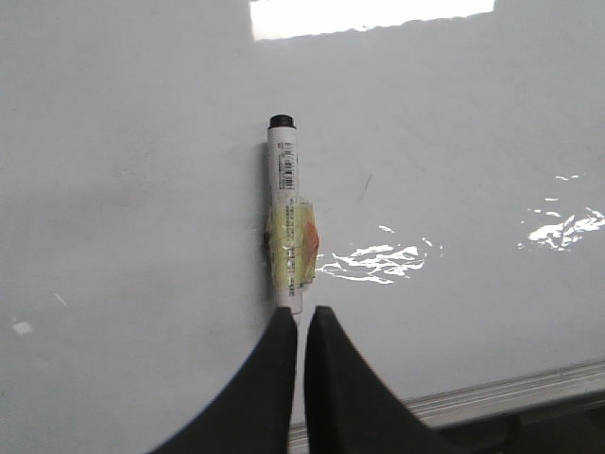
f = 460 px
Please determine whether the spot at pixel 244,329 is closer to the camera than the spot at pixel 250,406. no
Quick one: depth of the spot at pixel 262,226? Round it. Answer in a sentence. The depth of the spot at pixel 262,226 is 11 inches.
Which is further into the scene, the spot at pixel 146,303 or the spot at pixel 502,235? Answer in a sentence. Seen from the camera, of the spot at pixel 146,303 and the spot at pixel 502,235 the further one is the spot at pixel 502,235.
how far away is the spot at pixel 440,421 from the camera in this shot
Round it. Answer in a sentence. From the lens, the spot at pixel 440,421 is about 11 inches away.
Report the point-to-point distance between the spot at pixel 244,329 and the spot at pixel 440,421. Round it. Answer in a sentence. Going straight from the spot at pixel 244,329 to the spot at pixel 440,421 covers 5 inches.
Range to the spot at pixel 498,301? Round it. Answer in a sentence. In camera coordinates, the spot at pixel 498,301 has a depth of 12 inches.
